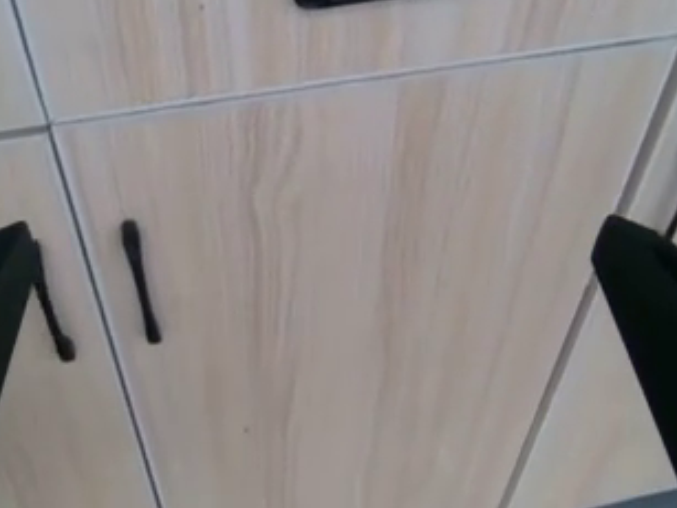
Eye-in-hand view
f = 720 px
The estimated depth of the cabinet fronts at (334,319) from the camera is 69.7 centimetres.
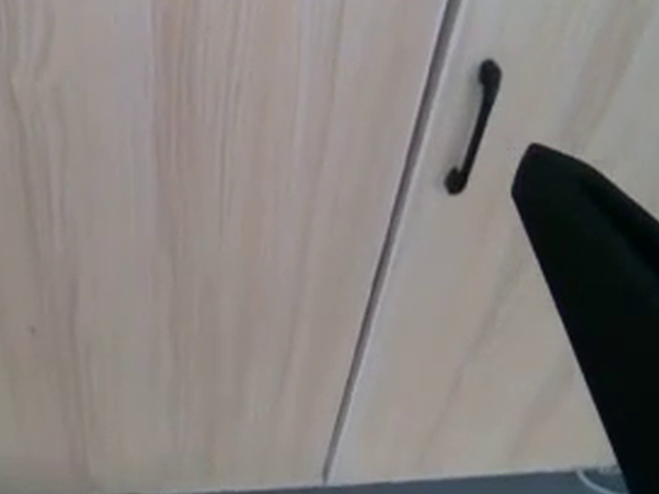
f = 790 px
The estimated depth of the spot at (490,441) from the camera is 123.4 centimetres.
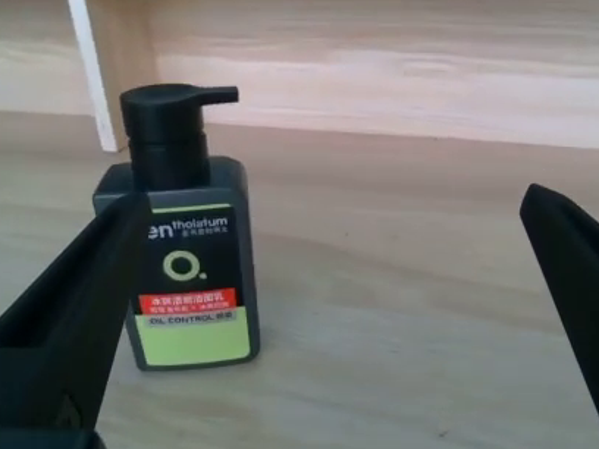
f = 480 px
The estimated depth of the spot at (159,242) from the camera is 21.2 centimetres.
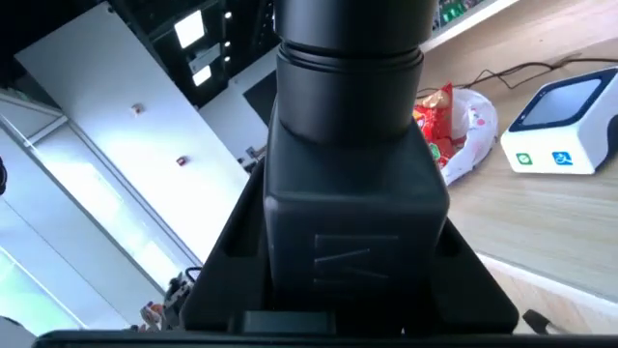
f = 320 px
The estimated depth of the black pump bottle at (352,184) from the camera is 6.3 centimetres.
